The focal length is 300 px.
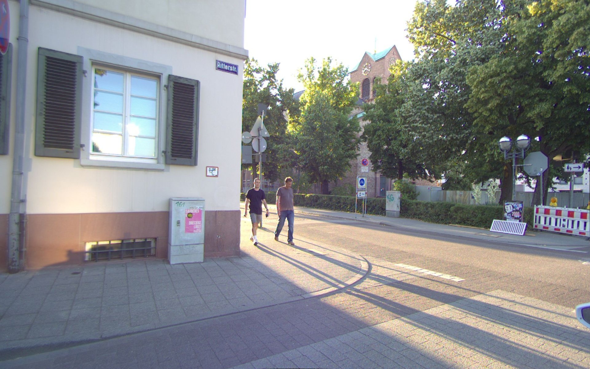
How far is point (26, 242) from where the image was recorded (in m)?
4.68

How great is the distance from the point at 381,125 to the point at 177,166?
36524 mm

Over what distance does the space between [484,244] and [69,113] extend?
10.2m

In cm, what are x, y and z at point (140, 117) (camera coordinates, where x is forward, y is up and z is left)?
(601, 133, 312)

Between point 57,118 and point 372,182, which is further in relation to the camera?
point 372,182

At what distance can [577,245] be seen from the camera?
30.8ft

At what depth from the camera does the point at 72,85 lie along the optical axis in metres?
4.94

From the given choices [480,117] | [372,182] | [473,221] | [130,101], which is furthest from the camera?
[372,182]

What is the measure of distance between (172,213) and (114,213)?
3.15 feet

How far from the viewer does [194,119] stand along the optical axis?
5.84m

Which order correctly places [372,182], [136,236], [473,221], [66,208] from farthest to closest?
1. [372,182]
2. [473,221]
3. [136,236]
4. [66,208]

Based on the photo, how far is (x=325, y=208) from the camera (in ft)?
70.0

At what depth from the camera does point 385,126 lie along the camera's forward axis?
128ft

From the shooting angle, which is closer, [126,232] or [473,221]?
[126,232]

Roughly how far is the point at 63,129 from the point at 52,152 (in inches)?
15.2

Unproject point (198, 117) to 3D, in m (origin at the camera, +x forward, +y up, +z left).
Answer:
(6.02, 1.32, 1.98)

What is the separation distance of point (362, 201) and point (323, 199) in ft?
13.8

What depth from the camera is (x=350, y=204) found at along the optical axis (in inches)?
796

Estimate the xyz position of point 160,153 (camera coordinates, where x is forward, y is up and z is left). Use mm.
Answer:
(5674, 589, 2572)

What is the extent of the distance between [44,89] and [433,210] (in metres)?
15.4

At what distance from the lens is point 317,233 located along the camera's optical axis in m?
10.4

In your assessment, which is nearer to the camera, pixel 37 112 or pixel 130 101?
pixel 37 112

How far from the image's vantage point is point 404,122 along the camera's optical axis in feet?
63.5
